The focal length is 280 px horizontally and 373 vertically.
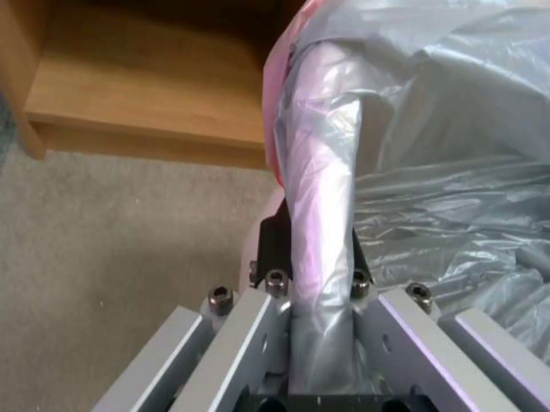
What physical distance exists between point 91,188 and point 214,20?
0.322m

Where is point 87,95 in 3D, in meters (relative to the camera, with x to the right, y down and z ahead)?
(-0.250, -0.110, 0.375)

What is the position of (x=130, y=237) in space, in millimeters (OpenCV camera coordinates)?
(-197, 34, 384)

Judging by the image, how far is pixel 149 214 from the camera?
1.332ft

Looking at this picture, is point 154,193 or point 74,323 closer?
point 74,323

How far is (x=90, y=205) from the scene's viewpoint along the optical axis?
383 mm

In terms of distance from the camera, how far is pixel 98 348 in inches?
12.66

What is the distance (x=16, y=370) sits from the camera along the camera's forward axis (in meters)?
0.290

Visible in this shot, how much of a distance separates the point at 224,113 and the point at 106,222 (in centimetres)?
20.7

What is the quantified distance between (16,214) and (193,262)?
0.722 ft

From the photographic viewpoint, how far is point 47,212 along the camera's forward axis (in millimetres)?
361

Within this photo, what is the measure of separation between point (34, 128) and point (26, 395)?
0.786 feet

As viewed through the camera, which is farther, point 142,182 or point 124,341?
point 142,182

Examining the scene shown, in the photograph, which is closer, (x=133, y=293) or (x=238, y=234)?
(x=133, y=293)

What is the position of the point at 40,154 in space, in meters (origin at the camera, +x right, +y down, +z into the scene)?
(-0.318, -0.051, 0.380)

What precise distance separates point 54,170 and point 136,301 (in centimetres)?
18.3

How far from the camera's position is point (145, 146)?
1.371 feet

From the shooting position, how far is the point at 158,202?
0.418m

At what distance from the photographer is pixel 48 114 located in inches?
13.56

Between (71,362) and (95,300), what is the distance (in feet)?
0.178

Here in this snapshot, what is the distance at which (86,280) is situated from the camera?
0.345 metres
